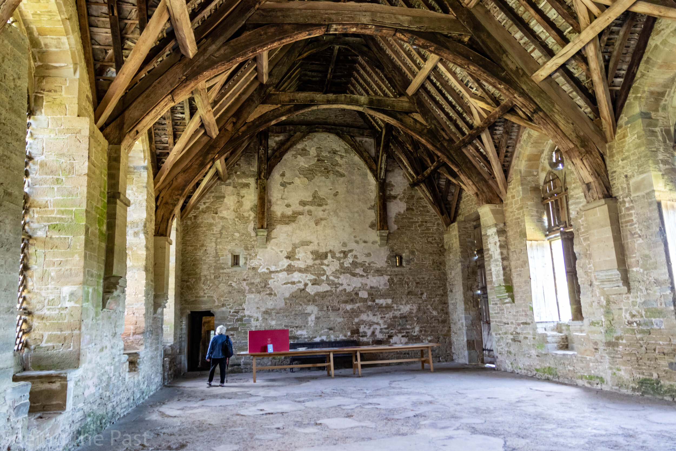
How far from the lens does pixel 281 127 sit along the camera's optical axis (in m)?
9.91

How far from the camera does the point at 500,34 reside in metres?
5.83

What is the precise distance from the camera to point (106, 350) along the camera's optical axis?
451cm

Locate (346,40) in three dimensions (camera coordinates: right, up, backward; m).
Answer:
(0.14, 3.13, -7.75)

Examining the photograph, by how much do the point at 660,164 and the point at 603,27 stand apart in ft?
5.76

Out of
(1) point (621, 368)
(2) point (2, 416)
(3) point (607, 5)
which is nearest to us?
(2) point (2, 416)

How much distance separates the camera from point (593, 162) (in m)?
5.79

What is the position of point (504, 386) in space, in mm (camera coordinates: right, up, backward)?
(2265, -2189, -6227)

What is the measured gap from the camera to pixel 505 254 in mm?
7910

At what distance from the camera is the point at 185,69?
4840 millimetres

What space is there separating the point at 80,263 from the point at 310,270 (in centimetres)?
599

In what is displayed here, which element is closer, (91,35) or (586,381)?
(91,35)

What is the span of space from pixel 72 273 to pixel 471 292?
774cm

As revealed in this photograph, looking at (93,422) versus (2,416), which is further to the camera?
(93,422)

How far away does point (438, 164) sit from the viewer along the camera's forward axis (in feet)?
29.0

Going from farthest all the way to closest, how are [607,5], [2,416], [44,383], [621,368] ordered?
[621,368]
[607,5]
[44,383]
[2,416]

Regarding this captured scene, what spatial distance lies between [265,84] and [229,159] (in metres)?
2.41

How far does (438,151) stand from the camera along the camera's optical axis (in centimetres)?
795

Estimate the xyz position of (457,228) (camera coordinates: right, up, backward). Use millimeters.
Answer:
(2570, -58, -9812)

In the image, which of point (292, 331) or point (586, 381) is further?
point (292, 331)

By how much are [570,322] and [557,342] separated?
397 millimetres

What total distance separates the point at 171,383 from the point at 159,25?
5.69m

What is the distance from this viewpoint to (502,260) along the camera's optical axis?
7898mm
